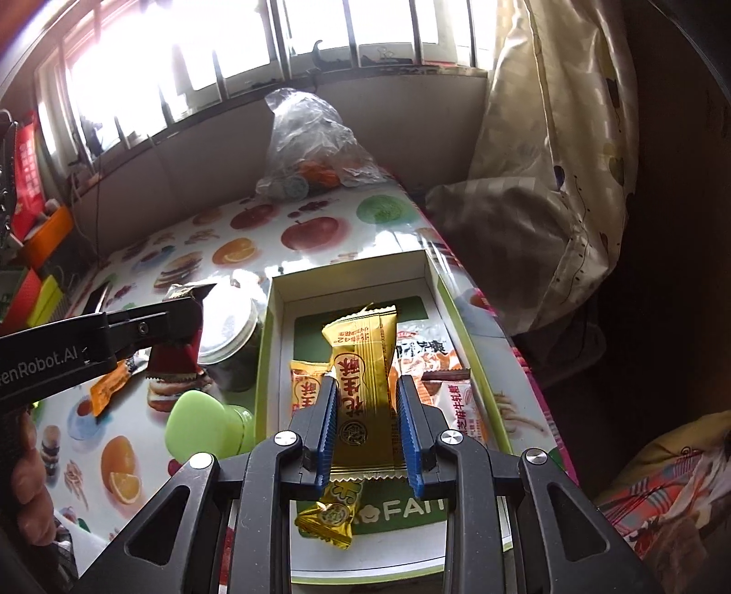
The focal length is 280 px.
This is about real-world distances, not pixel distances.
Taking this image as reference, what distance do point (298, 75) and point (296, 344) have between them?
0.544m

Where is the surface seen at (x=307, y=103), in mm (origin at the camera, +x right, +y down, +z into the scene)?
(-86, -315, 337)

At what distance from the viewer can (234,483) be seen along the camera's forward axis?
61 millimetres

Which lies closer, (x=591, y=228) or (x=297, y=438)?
(x=297, y=438)

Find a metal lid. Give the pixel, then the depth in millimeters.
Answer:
[233,338], 180 millimeters

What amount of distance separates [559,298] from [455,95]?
1.591ft

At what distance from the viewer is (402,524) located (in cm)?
13.5

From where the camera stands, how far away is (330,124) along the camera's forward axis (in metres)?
0.351

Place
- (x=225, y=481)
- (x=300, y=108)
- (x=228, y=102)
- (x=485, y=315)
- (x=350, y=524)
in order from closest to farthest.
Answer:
(x=225, y=481)
(x=350, y=524)
(x=485, y=315)
(x=300, y=108)
(x=228, y=102)

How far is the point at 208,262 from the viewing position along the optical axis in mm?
368

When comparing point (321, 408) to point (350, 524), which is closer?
point (321, 408)

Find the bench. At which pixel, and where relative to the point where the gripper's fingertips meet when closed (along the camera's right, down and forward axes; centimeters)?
(256, 238), offset (-16.2, -14.5, 26.0)

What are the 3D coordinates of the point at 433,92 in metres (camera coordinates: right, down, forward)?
(0.151, -0.476, 0.462)

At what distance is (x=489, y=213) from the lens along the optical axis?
48.5cm

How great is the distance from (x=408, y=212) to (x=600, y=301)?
52.1 cm

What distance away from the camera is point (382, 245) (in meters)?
0.329

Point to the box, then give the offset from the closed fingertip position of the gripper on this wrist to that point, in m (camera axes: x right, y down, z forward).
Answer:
(274, 320), offset (-0.079, -0.028, 0.107)

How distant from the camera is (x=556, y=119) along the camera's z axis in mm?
314

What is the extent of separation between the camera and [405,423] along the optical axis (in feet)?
0.292

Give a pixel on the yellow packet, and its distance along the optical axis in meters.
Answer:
(363,361), 0.117 meters

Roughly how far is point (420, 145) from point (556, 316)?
460 mm

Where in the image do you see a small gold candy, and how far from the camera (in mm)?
(327, 517), 127 mm
